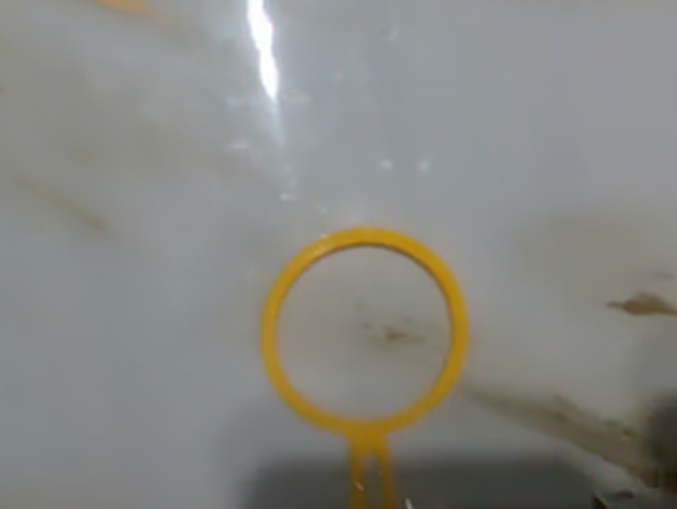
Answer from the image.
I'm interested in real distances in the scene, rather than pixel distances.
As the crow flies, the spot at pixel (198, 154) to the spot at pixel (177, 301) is 43 mm.
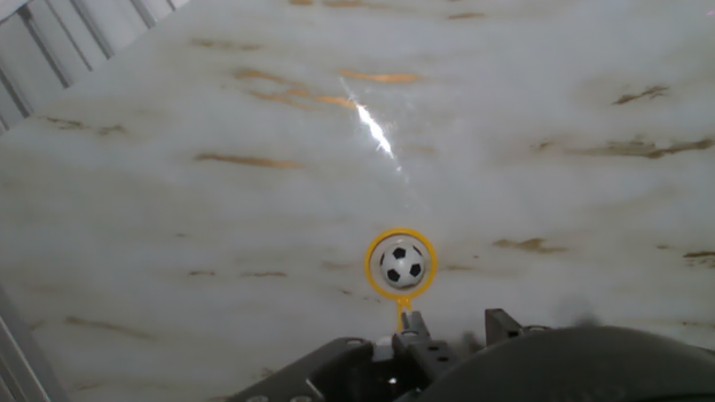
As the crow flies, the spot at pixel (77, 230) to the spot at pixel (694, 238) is 512 mm.
